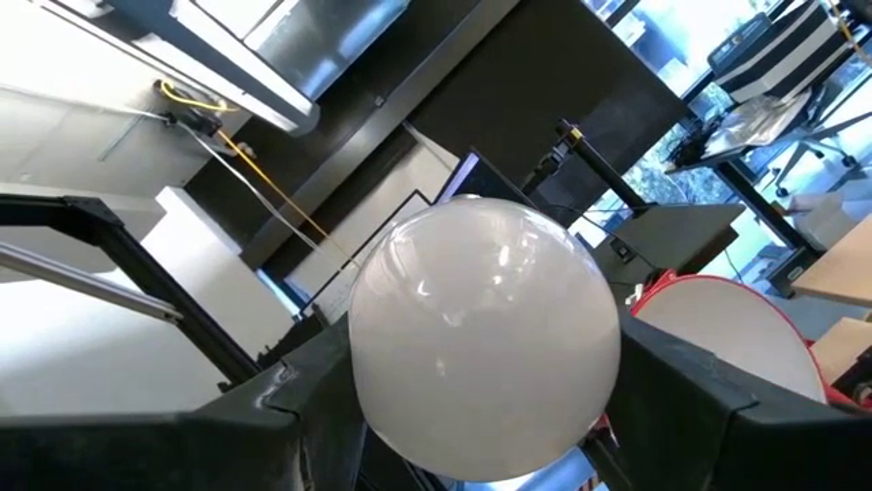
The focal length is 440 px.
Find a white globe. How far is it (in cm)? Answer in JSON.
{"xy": [483, 314], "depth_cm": 7.7}
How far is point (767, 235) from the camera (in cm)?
259.7
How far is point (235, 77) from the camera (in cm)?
159.5
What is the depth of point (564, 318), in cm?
7.9
